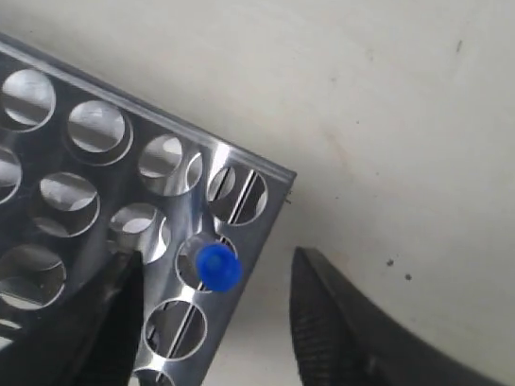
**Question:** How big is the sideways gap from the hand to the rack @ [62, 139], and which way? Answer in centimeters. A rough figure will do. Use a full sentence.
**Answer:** The horizontal offset in the image from the tool tip to the rack @ [62, 139] is 5 cm to the left.

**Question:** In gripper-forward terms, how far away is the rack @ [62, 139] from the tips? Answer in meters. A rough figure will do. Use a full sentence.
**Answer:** Along the gripper's pointing direction, the rack @ [62, 139] lies ahead of the fingertips by 0.04 m.

